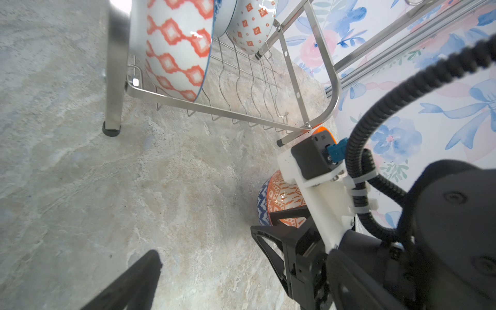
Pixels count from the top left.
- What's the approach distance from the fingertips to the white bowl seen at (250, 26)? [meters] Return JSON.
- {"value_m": 0.250}
